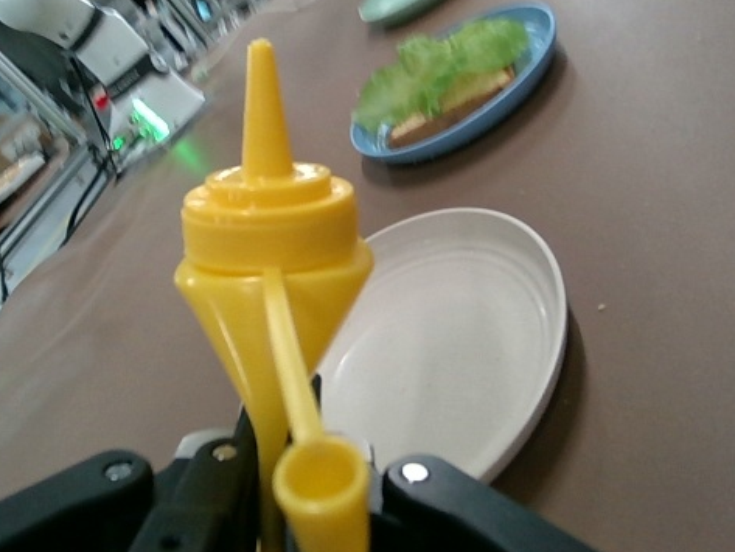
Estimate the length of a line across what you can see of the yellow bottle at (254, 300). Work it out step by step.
True size ≈ 3.5 cm
Opposite edges: (186, 299), (351, 302)
Size in the image = √((351 - 186)² + (302 - 299)²) = 165 px
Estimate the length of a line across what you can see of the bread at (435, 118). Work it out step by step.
True size ≈ 11.1 cm
Opposite edges: (388, 142), (513, 80)
Size in the image = √((513 - 388)² + (142 - 80)²) = 140 px
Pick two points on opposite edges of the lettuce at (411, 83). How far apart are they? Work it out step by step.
True size ≈ 15.9 cm
Opposite edges: (355, 122), (507, 19)
Size in the image = √((507 - 355)² + (122 - 19)²) = 184 px
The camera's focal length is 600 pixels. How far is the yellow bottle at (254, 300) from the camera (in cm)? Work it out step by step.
Distance = focal length · true size / size in the image = 600 · 3.5 / 165 = 12.7 cm
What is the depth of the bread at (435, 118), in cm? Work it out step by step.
Distance = focal length · true size / size in the image = 600 · 11.1 / 140 = 47.6 cm
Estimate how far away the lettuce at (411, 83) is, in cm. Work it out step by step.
Distance = focal length · true size / size in the image = 600 · 15.9 / 184 = 51.8 cm
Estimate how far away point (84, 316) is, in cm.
71.1
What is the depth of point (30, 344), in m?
0.76
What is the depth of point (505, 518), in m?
0.10
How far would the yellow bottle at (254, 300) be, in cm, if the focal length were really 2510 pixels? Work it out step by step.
Distance = focal length · true size / size in the image = 2510 · 3.5 / 165 = 53.2 cm
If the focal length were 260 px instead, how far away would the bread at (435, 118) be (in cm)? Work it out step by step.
Distance = focal length · true size / size in the image = 260 · 11.1 / 140 = 20.6 cm
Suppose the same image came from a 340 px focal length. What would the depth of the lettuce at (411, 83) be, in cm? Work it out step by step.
Distance = focal length · true size / size in the image = 340 · 15.9 / 184 = 29.4 cm
